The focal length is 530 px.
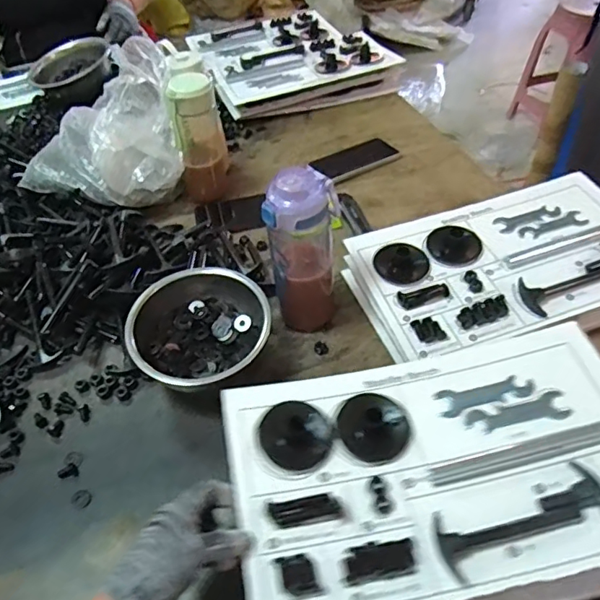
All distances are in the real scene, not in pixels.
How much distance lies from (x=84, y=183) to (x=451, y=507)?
0.754 metres

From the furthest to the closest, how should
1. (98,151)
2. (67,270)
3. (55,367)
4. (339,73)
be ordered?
(339,73), (98,151), (67,270), (55,367)

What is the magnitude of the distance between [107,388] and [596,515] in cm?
54.1

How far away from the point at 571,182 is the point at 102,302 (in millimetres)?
701

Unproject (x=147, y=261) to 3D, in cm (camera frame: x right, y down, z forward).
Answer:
(-21.9, -5.5, 75.5)

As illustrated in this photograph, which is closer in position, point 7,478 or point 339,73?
point 7,478

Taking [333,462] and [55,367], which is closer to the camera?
[333,462]

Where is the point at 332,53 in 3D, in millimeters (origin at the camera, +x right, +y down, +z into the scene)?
(68, -532, 1191)

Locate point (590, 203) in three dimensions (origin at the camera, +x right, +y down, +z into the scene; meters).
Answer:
(0.404, -0.133, 0.762)

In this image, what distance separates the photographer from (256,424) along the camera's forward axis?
1.637ft

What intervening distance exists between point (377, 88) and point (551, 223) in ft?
1.885

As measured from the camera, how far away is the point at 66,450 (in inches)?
23.69

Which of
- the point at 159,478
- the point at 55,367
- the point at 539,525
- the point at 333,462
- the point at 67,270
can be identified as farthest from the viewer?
the point at 67,270

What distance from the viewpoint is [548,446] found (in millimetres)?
476

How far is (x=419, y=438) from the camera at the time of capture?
0.500 meters

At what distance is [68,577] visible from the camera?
502 mm

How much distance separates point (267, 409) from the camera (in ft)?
1.668

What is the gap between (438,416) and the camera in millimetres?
511

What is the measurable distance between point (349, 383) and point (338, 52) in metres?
0.912

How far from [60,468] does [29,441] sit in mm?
63

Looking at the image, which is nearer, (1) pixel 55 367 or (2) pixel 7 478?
(2) pixel 7 478

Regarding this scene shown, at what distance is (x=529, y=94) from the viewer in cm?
247.7

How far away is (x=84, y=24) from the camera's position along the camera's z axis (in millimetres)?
1518
